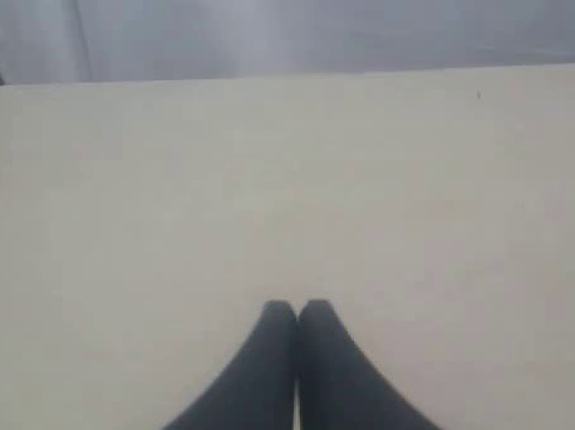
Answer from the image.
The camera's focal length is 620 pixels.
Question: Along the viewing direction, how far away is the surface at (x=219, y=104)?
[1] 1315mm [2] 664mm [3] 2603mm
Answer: 2

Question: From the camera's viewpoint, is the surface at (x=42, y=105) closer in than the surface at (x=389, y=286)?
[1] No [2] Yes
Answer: 1

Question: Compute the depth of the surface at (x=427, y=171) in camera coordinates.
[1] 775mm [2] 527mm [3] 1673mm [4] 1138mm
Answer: 2

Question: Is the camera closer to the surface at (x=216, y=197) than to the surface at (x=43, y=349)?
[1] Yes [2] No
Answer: 2

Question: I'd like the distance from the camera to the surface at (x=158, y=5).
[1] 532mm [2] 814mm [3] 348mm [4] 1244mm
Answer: 2

